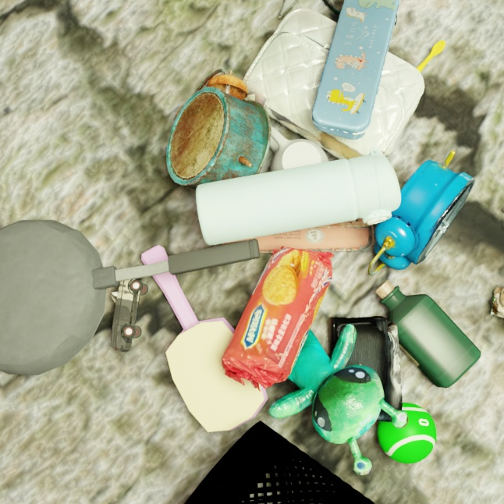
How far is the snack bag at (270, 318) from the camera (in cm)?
78.1
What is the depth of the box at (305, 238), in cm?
83.3
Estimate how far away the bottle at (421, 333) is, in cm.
81.4
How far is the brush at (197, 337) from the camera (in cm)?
81.3
